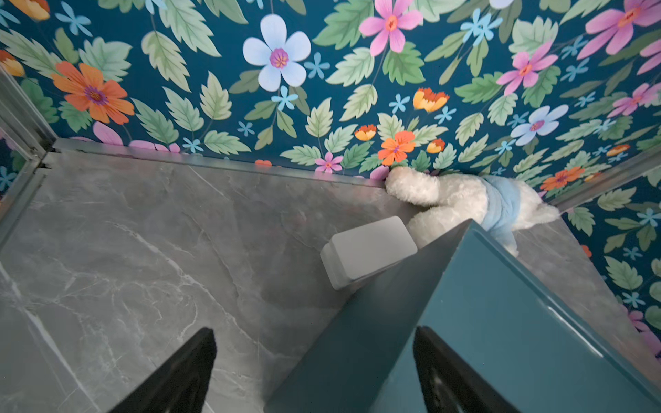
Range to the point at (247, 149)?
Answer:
approx. 17 in
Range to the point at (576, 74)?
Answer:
approx. 14 in
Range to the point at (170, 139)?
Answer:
approx. 15 in
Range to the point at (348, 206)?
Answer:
approx. 18 in
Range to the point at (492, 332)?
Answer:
approx. 5 in
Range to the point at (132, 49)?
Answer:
approx. 11 in
